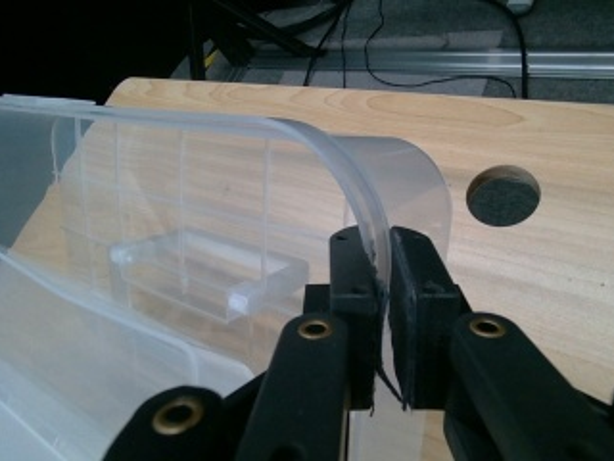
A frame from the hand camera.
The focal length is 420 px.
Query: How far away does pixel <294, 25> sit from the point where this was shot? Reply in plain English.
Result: Measured from the camera, pixel <294, 25> is 1530 mm away.
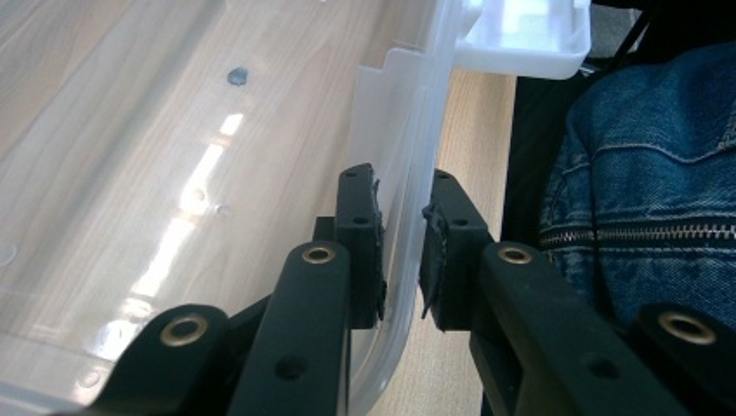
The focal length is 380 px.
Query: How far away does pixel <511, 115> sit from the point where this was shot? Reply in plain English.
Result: Measured from the camera, pixel <511, 115> is 227 mm away.
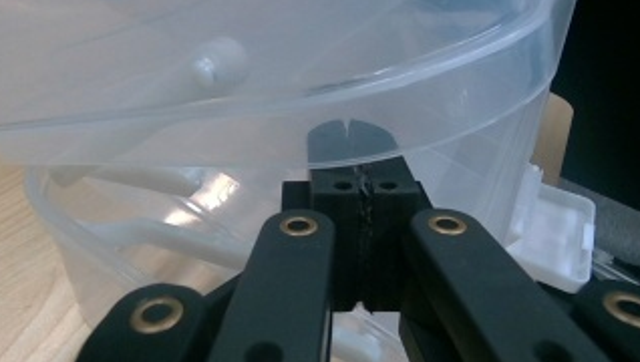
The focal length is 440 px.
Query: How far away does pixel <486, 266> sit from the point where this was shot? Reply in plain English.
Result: Measured from the camera, pixel <486, 266> is 67 mm away.
